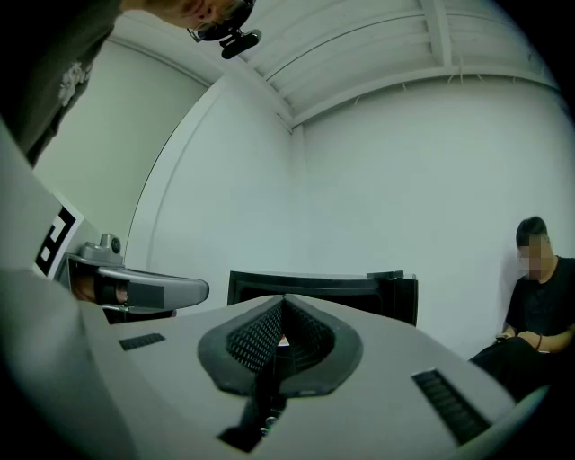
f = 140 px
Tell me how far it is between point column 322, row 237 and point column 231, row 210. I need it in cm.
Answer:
69.4 centimeters
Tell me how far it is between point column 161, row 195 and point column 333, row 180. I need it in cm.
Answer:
113.9 centimeters
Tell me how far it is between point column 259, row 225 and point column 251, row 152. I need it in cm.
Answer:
52.4 centimeters
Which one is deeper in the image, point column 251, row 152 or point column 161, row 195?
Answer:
point column 251, row 152
